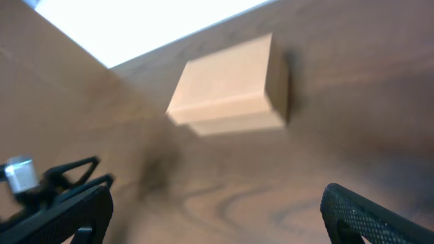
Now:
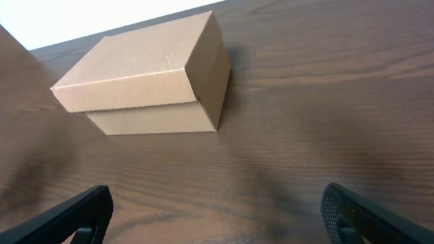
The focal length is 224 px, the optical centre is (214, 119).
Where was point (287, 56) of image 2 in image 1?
[337, 54]
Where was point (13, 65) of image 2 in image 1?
[102, 83]
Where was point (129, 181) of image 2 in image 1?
[228, 167]
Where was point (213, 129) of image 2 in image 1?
[284, 125]
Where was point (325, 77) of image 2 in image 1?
[372, 72]
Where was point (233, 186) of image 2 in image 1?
[306, 165]
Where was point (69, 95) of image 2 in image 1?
[180, 114]
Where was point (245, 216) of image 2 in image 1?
[318, 185]
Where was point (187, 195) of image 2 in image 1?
[273, 173]
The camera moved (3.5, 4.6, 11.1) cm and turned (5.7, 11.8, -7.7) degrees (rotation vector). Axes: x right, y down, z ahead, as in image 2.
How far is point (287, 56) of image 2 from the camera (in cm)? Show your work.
In image 1: (337, 54)
Lens distortion: small
Without the rotation = (337, 54) rotated by (-5.7, -11.8, 7.7) degrees = (286, 94)
Parallax in y = 94 − 56 = 38 px
Pixels from centre = 94 − 119 = -25 px
Depth = (focal length × move down − pixels from centre × move ahead) / parallax = (224 × 4.6 − (-25) × 11.1) / 38 = (1030.4 − (-277.5)) / 38 = 1307.9 / 38 = 34.4 cm
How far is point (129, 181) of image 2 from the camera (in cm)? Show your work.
In image 1: (228, 167)
Lens distortion: small
Without the rotation = (228, 167) rotated by (-5.7, -11.8, 7.7) degrees = (173, 190)
Parallax in x = 173 − 129 = 44 px
Pixels from centre = 173 − 214 = -41 px
Depth = (focal length × move right − pixels from centre × move ahead) / parallax = (224 × 3.5 − (-41) × 11.1) / 44 = (784 − (-455.1)) / 44 = 1239.1 / 44 = 28.2 cm
